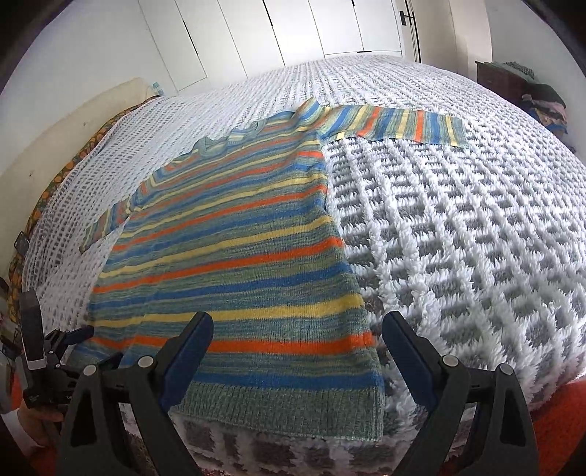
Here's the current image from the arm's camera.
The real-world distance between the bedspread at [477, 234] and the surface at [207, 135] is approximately 29.3 in.
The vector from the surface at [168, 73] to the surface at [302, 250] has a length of 112.7 in.
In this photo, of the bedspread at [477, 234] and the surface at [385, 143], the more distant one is the surface at [385, 143].
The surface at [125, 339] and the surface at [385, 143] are 19.3 in apart.
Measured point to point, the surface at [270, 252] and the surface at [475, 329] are 8.4 in apart.
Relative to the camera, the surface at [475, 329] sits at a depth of 4.8 in.
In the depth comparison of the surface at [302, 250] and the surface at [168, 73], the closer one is the surface at [302, 250].
